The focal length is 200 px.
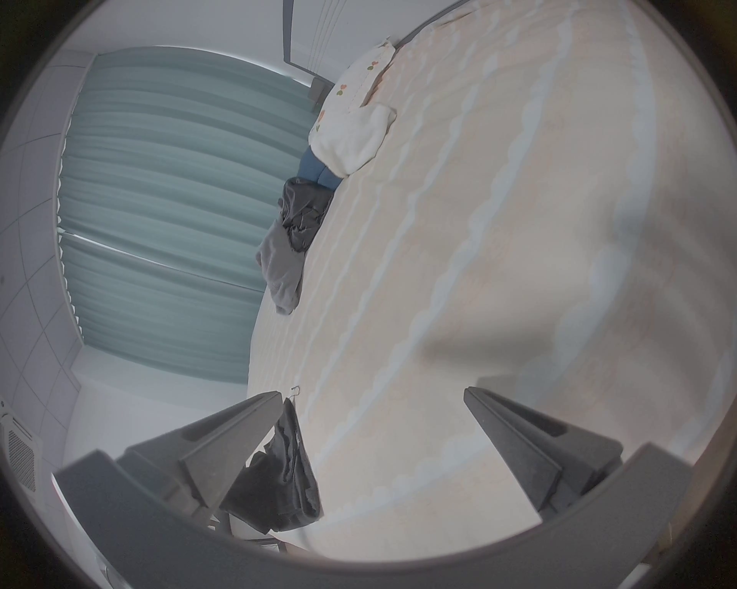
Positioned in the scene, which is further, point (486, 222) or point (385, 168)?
point (385, 168)

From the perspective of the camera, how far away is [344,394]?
0.643ft

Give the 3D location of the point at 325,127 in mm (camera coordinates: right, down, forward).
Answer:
(-78, -307, 292)

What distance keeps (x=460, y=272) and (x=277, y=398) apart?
12.5 centimetres

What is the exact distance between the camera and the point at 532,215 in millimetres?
84

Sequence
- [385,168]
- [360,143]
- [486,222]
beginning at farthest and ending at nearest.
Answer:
[360,143]
[385,168]
[486,222]

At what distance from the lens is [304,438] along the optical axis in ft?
0.837

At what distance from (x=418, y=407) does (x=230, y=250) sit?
5.923 ft

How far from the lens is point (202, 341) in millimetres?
1767

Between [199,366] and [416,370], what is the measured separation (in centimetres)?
289.3

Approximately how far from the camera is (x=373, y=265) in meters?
0.206

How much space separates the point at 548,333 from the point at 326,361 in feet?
0.770

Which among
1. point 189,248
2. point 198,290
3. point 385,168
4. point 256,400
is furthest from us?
point 198,290

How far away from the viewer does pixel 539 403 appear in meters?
0.064

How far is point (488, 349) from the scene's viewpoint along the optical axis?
0.304ft

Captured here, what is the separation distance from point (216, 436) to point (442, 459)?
4.49 inches

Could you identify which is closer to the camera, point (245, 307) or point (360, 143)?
point (360, 143)

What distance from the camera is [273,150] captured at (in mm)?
1149

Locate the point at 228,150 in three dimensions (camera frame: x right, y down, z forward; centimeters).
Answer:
(-97.1, -101.0, 101.8)

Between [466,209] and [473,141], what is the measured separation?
6.5 centimetres

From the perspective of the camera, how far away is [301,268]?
468mm

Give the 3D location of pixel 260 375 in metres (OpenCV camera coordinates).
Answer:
(-0.442, 0.329, 0.724)

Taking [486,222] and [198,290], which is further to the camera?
[198,290]
